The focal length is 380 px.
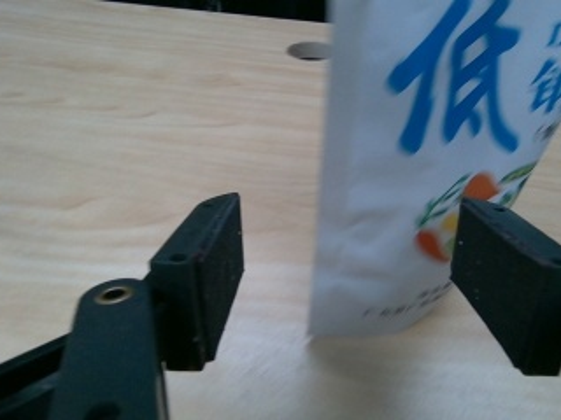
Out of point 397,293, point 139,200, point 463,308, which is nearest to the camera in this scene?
point 397,293

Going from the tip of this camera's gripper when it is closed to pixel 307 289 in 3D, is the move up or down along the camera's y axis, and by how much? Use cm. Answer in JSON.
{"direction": "down", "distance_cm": 3.1}

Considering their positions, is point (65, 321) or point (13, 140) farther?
point (13, 140)

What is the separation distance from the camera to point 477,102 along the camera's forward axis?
0.100 metres

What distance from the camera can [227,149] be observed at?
0.862ft

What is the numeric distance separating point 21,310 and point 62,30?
0.364m

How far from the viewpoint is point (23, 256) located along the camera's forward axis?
0.201m

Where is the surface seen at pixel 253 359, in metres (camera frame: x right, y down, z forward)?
(-0.011, 0.061, 0.156)

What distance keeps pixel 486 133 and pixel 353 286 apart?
0.066 m

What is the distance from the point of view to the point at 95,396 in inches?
1.97

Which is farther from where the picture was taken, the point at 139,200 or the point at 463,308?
the point at 139,200

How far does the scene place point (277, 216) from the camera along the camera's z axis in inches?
8.46

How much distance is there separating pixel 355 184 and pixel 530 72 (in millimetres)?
57

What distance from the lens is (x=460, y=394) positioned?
0.140 m

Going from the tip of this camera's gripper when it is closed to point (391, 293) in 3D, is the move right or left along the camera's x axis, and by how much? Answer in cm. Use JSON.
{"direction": "right", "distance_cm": 2.1}

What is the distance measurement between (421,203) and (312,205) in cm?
10.9

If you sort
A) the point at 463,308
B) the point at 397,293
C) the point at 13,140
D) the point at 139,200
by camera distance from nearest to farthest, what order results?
the point at 397,293 < the point at 463,308 < the point at 139,200 < the point at 13,140

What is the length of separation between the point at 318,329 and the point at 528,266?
99 millimetres

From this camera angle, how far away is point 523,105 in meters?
0.104

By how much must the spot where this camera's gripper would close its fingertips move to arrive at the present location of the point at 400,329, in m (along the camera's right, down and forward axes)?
(0.032, 0.045, 0.047)

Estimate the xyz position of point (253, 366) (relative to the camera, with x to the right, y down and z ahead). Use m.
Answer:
(-0.011, 0.063, 0.154)

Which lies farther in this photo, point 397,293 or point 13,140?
point 13,140

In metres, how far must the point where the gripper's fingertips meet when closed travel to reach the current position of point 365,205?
0.010

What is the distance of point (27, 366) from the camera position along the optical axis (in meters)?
0.066

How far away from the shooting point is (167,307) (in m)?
0.073

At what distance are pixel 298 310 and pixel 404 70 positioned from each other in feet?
0.379

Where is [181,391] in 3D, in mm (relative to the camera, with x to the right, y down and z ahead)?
(-37, 69, 148)
